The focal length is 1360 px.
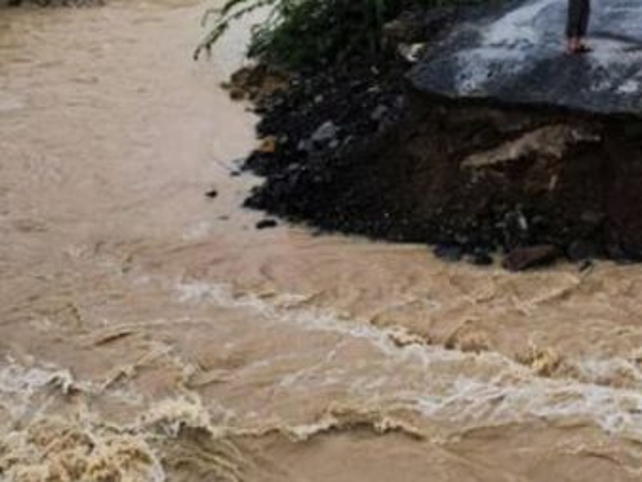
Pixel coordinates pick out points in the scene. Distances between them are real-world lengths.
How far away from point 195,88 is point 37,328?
208 inches

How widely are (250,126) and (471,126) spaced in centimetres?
336

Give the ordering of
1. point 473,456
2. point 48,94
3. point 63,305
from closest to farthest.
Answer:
point 473,456 → point 63,305 → point 48,94

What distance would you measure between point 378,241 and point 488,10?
362cm

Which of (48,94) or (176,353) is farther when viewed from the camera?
(48,94)

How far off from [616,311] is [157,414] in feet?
12.4

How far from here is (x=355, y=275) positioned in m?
12.0

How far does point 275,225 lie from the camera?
13.0m

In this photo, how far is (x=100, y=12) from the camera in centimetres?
1943

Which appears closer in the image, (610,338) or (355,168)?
(610,338)

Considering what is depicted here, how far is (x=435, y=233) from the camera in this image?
1236 cm

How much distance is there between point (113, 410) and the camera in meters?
10.5

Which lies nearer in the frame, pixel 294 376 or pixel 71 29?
pixel 294 376

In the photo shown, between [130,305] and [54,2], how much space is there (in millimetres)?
9244

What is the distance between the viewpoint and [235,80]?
1620 cm

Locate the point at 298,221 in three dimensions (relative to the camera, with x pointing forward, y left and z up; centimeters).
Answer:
(1303, 21, 18)

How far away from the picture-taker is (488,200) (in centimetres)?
1230

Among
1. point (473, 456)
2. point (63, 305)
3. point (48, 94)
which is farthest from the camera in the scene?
point (48, 94)

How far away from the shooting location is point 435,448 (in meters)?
9.74

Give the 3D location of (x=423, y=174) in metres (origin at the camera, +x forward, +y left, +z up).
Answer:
(12.77, -0.97, 0.63)

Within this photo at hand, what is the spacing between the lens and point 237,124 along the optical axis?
599 inches

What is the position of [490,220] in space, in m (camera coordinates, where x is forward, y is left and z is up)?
(12.26, -1.54, 0.19)

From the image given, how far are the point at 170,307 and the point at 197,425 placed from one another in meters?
1.91
